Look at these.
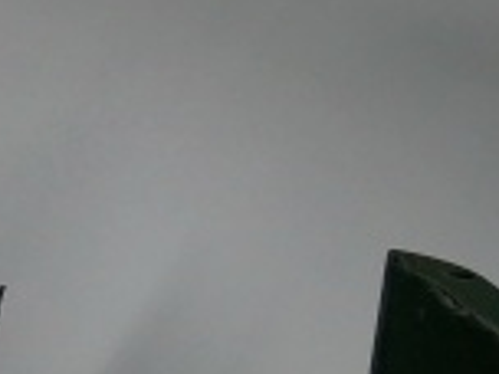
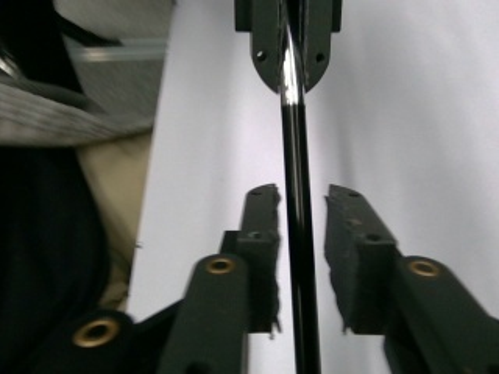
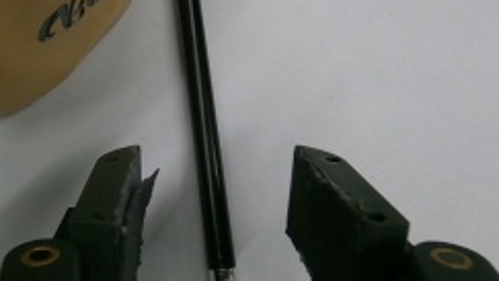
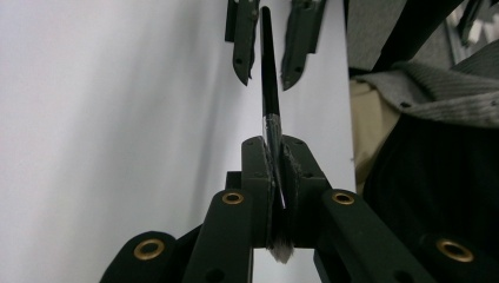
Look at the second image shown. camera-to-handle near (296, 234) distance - 9.1 cm
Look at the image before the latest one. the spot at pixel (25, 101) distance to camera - 11.1 cm
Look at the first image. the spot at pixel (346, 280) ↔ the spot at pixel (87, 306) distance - 8.2 cm
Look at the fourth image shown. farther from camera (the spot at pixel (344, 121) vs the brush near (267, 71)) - The spot at pixel (344, 121)
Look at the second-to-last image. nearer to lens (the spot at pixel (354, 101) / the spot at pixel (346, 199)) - The spot at pixel (346, 199)
